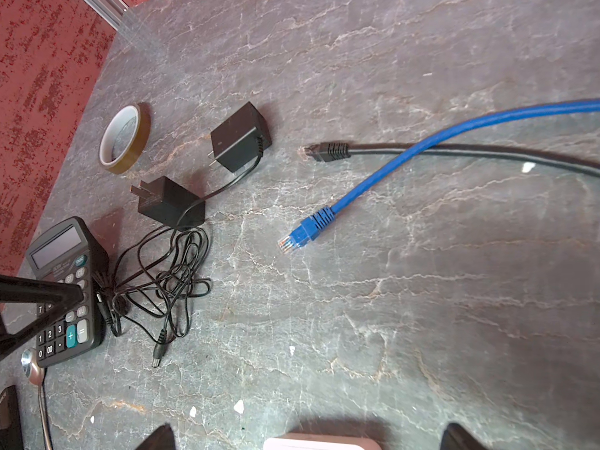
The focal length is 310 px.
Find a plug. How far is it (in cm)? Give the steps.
Position in the image: (163, 198)
Edges: (158, 222), (177, 184)
Size in pixels = √((177 − 158)² + (222 − 184)²) = 42 px
Physical size ≈ 4.0 cm
Distance from the camera = focal length × physical size ÷ size in pixels = 310 × 4.0 ÷ 42 = 29.5 cm
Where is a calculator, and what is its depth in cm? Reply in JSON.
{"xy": [66, 256], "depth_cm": 37.3}
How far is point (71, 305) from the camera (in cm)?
28.8
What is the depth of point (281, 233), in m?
0.257
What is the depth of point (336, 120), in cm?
25.8
